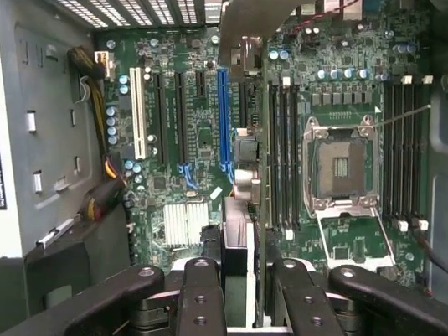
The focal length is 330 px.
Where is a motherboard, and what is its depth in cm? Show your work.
Location: (343, 75)
Edge pixels: (111, 148), (426, 140)
Apparent size = √((426 − 111)² + (148 − 140)²) = 315 px
Physical size ≈ 31.6 cm
Distance from the camera = focal length × physical size ÷ apparent size = 330 × 31.6 ÷ 315 = 33.1 cm
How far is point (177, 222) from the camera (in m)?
0.329
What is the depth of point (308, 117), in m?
0.326
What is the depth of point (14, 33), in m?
0.189
